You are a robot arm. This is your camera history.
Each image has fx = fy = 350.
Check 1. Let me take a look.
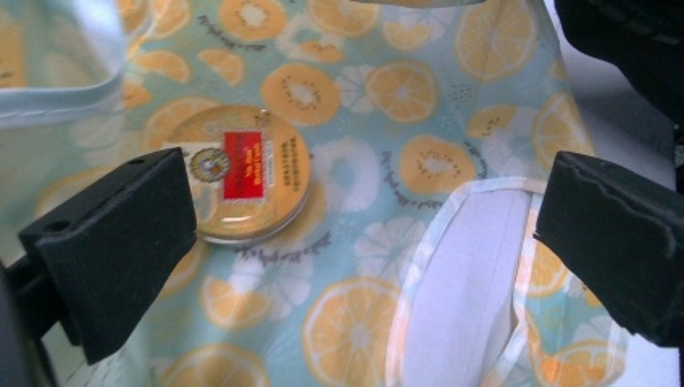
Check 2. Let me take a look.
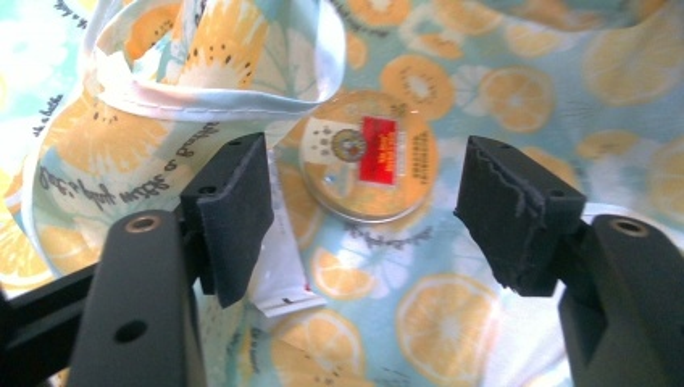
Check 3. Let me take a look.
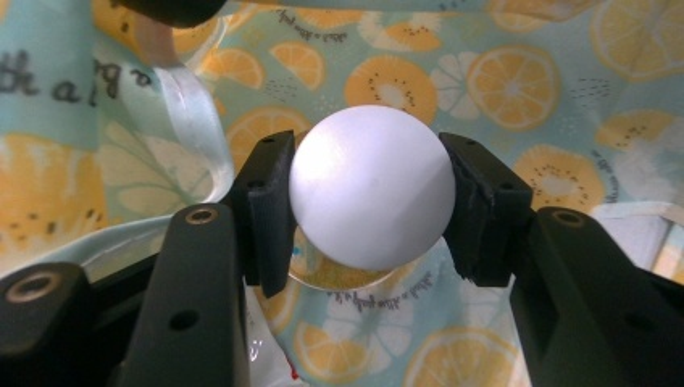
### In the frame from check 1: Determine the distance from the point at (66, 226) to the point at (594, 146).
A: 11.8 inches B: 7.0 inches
A

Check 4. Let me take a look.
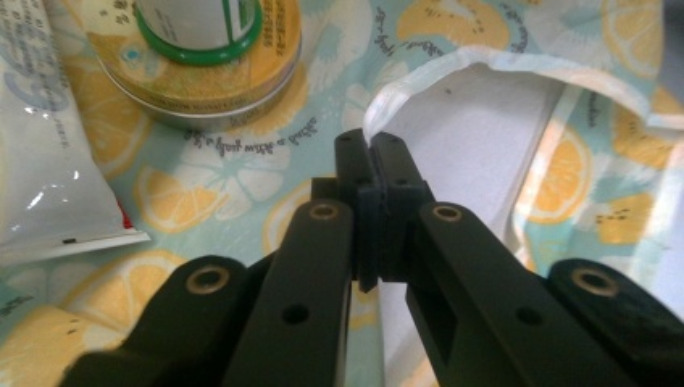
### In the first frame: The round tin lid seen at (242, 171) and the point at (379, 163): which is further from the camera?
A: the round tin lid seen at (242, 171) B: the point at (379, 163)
B

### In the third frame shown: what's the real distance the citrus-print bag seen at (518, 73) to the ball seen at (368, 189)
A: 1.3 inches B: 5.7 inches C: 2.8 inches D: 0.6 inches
B

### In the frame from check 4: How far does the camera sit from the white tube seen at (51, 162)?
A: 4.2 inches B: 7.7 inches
A

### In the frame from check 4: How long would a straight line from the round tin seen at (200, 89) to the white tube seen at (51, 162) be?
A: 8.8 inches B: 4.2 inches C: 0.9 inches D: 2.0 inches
D

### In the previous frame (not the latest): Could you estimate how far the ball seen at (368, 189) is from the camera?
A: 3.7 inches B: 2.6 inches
A

